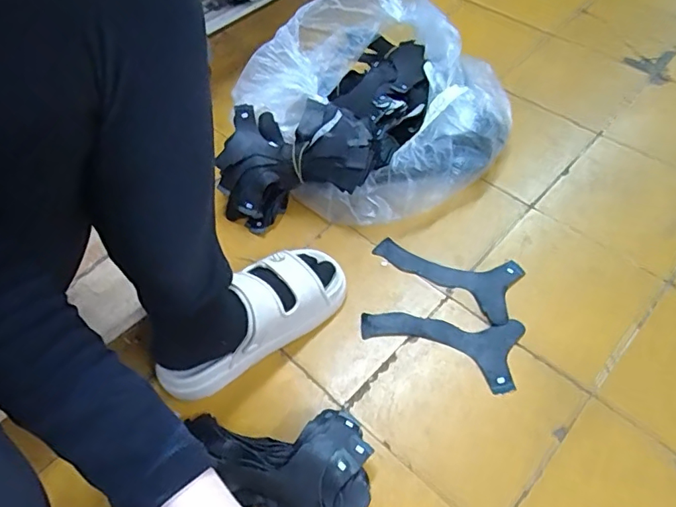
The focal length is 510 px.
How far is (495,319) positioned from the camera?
0.633 metres

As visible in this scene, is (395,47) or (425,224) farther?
(395,47)

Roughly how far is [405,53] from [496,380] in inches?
20.74

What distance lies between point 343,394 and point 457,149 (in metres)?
0.365

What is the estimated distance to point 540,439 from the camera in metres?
0.545

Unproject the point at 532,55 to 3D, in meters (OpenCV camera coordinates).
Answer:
(0.359, -0.364, 0.934)

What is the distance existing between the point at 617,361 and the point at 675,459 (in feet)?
0.375

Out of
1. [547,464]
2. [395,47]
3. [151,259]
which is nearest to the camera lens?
[151,259]

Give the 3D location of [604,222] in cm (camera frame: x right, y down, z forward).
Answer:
(35.8, -4.3, 68.0)

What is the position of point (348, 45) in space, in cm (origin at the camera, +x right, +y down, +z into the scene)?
(1.7, -33.9, 83.2)

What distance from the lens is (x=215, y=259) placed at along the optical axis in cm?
48.0

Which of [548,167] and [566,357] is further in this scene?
[548,167]

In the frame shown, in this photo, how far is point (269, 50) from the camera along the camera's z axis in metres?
0.725

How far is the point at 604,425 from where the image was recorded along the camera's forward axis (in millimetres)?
547

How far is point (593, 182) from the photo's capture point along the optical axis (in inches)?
28.70

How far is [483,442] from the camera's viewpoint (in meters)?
0.548

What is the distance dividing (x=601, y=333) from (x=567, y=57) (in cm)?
52.7

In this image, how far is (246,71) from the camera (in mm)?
729

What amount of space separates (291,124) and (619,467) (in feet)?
1.949

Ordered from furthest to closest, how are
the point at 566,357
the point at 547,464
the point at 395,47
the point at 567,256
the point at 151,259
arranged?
the point at 395,47 > the point at 567,256 > the point at 566,357 > the point at 547,464 > the point at 151,259

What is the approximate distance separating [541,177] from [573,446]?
1.228 ft

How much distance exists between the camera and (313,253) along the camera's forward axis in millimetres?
666

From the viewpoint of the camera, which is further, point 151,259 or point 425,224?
point 425,224
